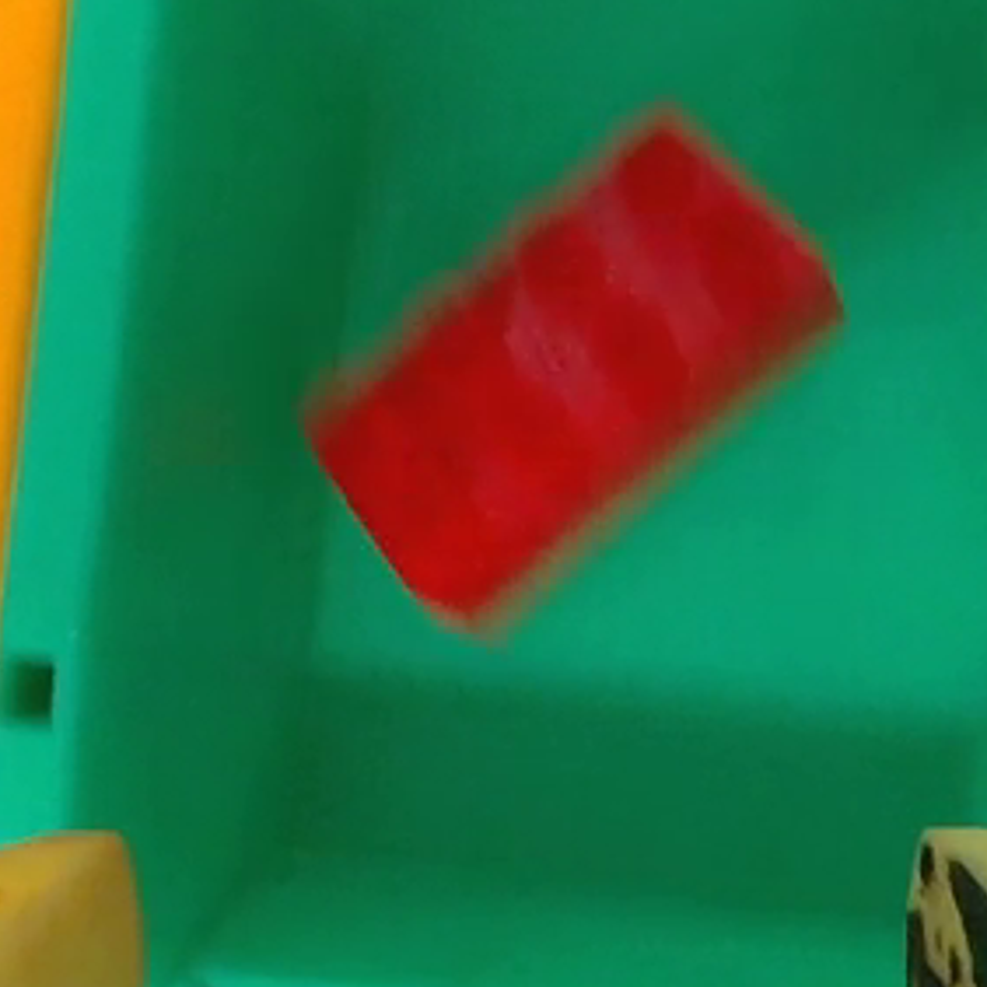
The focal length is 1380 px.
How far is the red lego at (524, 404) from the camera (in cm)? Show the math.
True span ≈ 6.1 cm
Edges: (373, 536), (761, 198)
Apparent span = √((761 − 373)² + (536 − 198)²) = 515 px
Depth = focal length × true span ÷ apparent span = 1380 × 6.1 ÷ 515 = 16.3 cm
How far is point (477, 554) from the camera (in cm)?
16.2
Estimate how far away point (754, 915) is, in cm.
19.4
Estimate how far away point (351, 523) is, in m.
0.213
